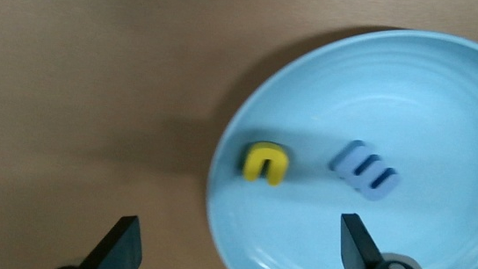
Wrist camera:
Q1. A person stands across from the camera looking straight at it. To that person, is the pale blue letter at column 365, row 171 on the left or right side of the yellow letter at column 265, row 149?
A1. Left.

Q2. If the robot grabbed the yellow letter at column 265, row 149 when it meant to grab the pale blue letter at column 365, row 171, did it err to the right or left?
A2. Left.

